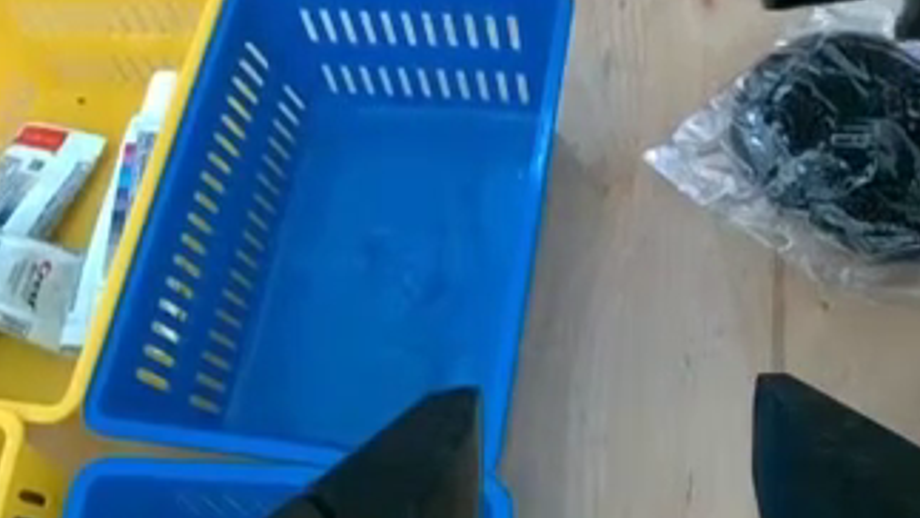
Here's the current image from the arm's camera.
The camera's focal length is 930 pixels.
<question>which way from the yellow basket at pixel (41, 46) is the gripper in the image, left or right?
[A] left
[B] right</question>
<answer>B</answer>
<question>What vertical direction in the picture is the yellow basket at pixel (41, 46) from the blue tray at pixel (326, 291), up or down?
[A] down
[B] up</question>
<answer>B</answer>
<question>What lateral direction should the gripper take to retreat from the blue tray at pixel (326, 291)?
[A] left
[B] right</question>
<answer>B</answer>
